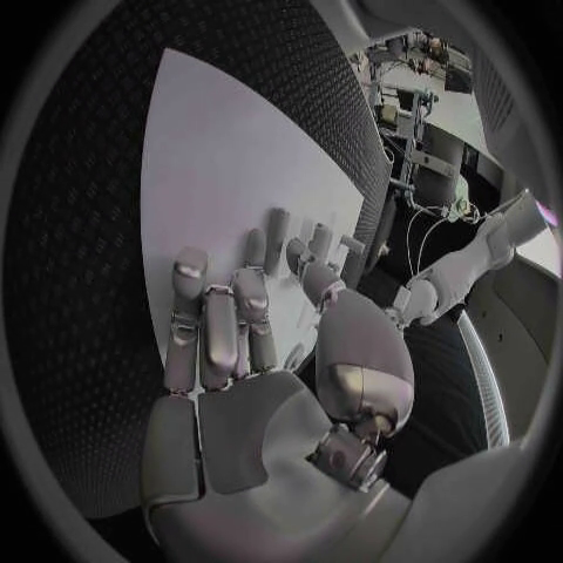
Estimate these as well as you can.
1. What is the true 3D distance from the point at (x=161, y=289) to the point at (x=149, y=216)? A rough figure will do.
roughly 4 cm
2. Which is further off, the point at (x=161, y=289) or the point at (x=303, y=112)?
the point at (x=303, y=112)
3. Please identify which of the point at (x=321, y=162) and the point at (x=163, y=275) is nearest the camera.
the point at (x=163, y=275)
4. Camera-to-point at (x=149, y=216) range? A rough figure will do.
roughly 7 cm
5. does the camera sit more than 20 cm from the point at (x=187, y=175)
no
